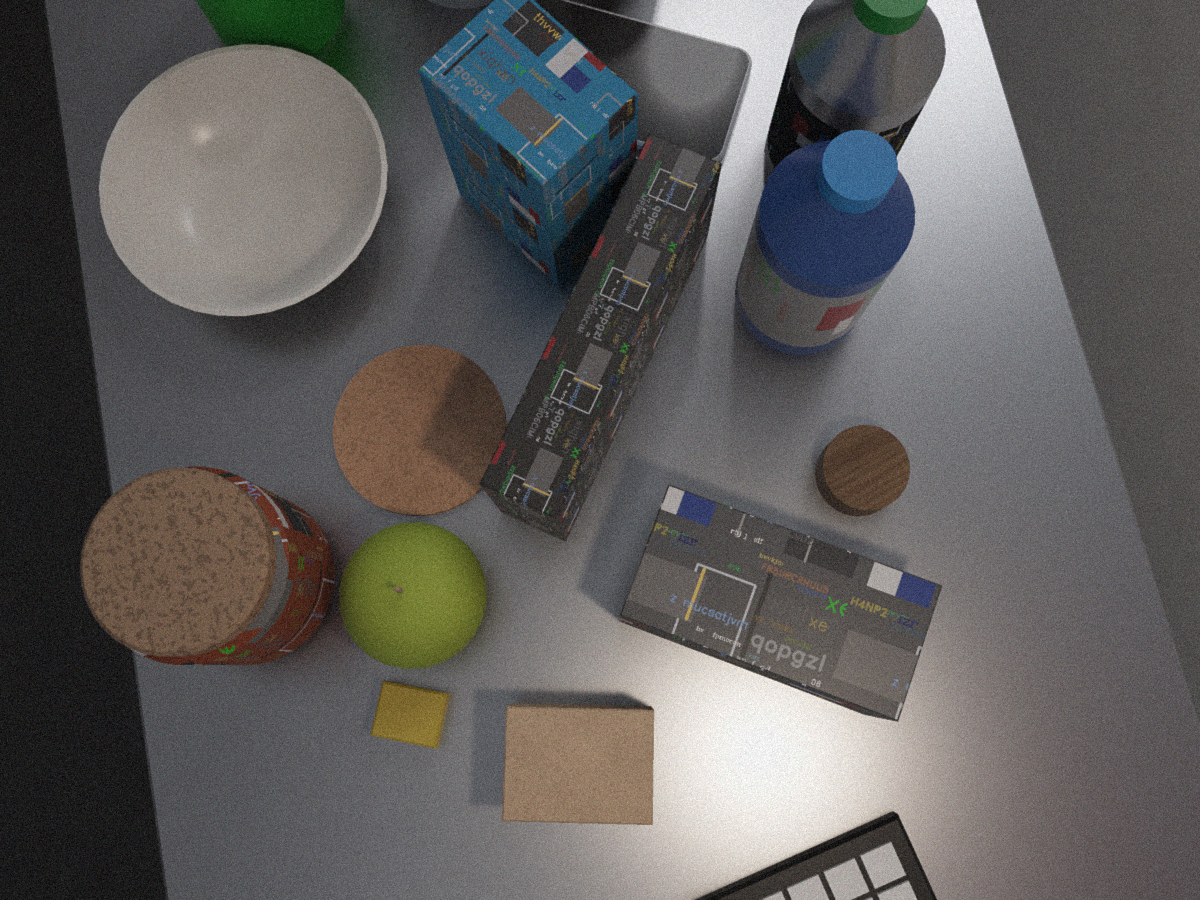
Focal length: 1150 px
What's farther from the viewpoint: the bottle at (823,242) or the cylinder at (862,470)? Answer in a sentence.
The cylinder is the farther one.
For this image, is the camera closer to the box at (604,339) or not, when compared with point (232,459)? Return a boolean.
true
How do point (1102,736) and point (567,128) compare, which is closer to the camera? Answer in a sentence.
It looks like point (567,128) is nearer.
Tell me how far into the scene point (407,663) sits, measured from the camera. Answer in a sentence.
It's 0.534 m away.
